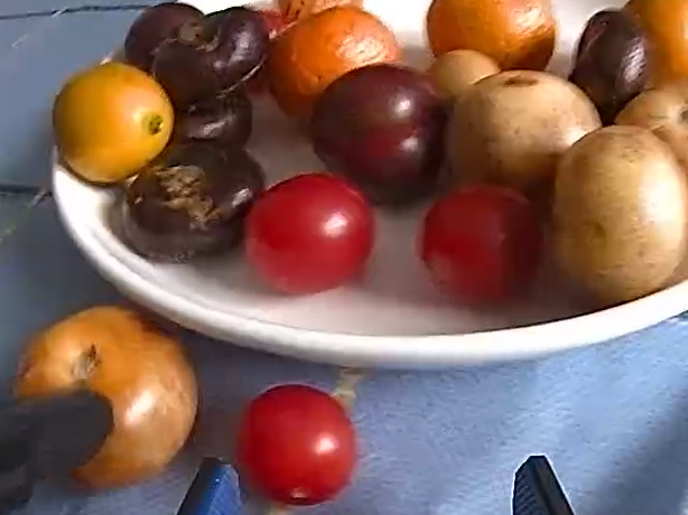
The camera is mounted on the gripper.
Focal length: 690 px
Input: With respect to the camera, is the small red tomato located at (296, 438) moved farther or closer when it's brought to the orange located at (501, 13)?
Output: farther
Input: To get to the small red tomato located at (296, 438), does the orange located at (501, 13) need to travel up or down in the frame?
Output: down
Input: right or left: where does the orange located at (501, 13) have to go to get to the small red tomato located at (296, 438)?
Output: left
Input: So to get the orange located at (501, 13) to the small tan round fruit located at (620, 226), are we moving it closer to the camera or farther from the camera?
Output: closer
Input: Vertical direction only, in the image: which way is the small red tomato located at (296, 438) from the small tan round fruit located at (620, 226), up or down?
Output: down
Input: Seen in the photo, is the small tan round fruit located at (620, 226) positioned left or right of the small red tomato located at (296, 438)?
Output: right
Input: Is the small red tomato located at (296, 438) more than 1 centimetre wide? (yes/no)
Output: Yes
